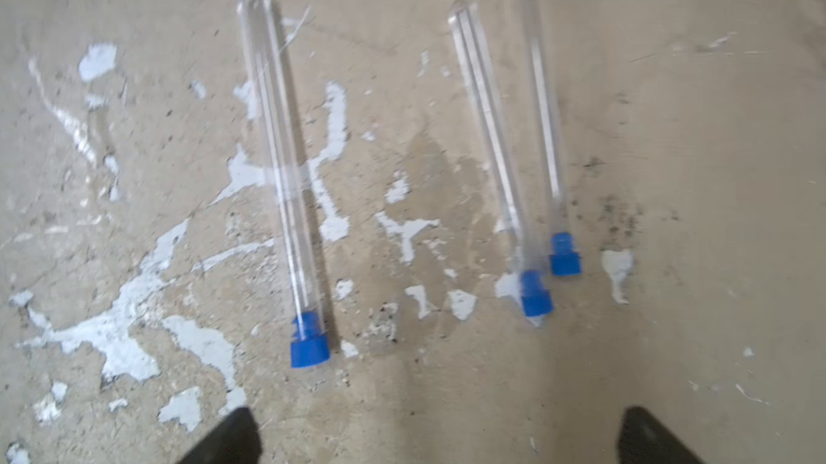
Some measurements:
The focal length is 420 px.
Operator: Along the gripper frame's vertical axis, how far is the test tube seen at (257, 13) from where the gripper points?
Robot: Up by 0.072 m.
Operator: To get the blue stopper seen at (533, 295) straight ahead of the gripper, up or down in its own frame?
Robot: Down.
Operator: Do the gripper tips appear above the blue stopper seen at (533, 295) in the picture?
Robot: No.
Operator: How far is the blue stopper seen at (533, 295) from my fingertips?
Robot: Around 0.126 m.
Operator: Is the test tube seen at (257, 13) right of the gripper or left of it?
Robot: Left.
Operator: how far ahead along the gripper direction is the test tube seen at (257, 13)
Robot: Around 0.149 m.
